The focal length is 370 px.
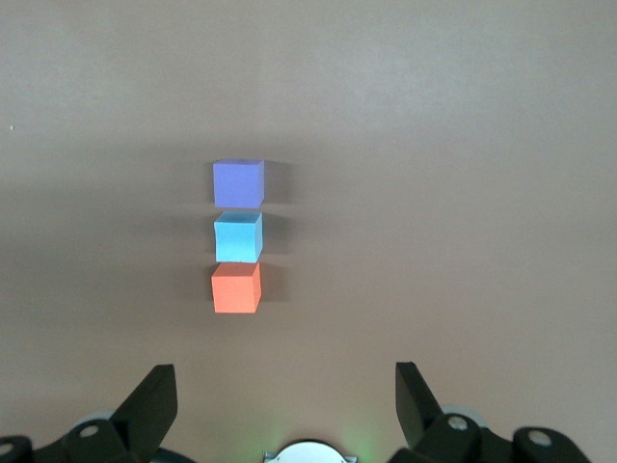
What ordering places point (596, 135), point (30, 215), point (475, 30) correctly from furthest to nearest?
1. point (30, 215)
2. point (596, 135)
3. point (475, 30)

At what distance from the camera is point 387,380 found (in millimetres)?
669

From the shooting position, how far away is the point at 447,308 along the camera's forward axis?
61.8 cm

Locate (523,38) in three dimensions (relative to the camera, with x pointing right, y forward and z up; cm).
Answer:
(28.1, 48.7, 25.7)

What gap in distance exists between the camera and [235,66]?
512mm

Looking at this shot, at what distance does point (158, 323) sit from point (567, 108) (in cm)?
71.8

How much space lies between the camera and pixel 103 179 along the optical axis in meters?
0.570

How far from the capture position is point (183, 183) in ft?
1.862

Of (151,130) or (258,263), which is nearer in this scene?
(151,130)

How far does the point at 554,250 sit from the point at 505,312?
4.93 inches

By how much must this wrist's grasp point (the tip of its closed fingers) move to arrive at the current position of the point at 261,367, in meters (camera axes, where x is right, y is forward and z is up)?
(-0.078, 0.506, -0.181)

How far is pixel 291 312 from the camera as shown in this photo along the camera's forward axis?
2.075 ft

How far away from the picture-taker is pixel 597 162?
53.4 cm

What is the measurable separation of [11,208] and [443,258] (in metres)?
0.694

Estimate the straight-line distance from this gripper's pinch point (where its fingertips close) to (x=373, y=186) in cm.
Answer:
42.8

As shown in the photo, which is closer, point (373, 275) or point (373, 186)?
point (373, 186)

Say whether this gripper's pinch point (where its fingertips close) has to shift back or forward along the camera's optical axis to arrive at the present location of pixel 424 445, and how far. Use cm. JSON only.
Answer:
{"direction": "back", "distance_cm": 6.9}

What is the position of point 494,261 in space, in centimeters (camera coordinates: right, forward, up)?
(29.0, 58.9, -4.6)

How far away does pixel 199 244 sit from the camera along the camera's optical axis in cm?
59.9

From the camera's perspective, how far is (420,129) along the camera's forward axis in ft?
1.737

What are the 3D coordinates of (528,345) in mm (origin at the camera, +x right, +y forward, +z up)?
(374, 635, -194)

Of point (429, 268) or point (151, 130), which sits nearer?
point (151, 130)

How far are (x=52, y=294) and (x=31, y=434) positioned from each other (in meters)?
0.337

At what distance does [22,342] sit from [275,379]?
46.4 centimetres

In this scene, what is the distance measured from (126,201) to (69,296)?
0.213 metres

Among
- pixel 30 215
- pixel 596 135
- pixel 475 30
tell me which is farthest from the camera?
pixel 30 215

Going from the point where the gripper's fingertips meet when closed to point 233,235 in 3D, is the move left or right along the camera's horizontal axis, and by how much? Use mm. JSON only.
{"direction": "left", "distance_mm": 100}
